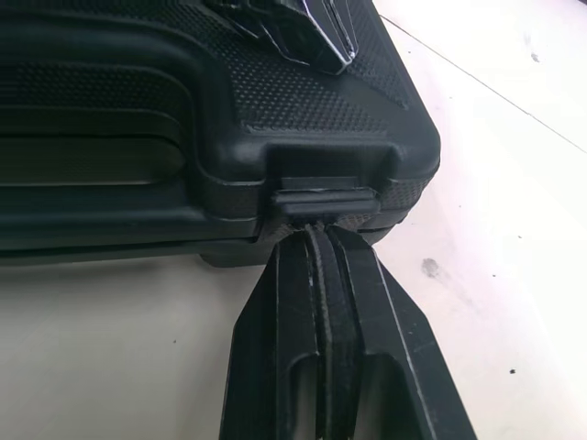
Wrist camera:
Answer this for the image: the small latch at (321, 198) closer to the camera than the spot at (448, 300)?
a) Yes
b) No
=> a)
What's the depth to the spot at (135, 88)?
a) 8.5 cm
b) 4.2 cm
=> a)
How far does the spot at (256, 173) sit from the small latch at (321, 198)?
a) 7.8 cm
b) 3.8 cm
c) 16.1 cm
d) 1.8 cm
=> d)
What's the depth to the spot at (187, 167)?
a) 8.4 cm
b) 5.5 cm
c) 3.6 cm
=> a)
